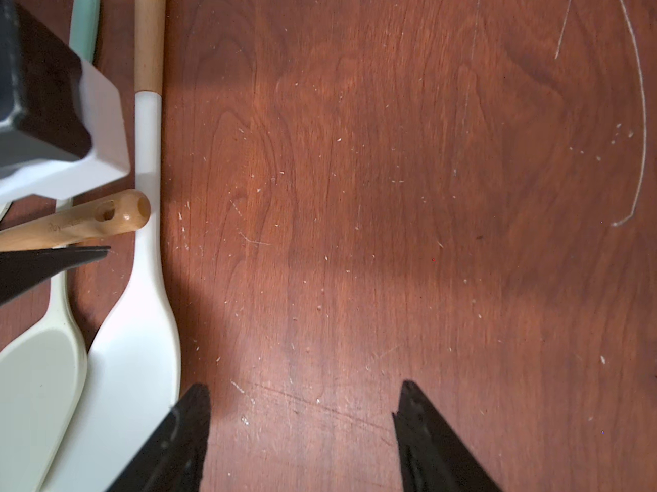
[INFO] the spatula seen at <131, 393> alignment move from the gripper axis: left: 10.1 centimetres, down: 8.8 centimetres
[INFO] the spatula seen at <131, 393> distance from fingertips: 15.1 centimetres
